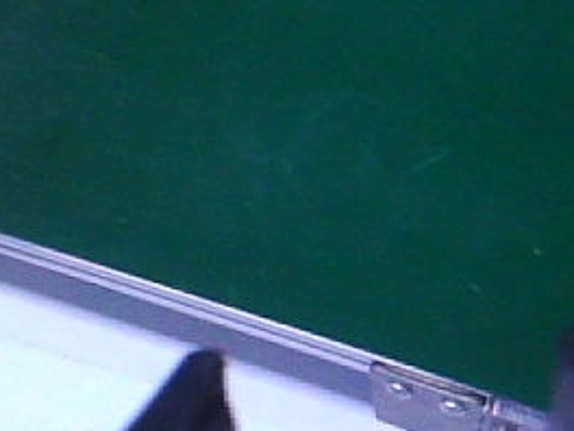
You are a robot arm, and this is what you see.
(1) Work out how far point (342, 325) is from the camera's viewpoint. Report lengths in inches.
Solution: ~11.8 inches
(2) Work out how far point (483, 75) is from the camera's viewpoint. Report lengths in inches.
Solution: ~12.7 inches
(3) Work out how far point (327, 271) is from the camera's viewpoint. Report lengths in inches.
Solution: ~12.1 inches
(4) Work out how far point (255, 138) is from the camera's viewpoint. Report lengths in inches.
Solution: ~12.7 inches
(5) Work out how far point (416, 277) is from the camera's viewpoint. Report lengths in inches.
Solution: ~11.9 inches
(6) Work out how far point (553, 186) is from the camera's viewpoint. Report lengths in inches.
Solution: ~12.2 inches
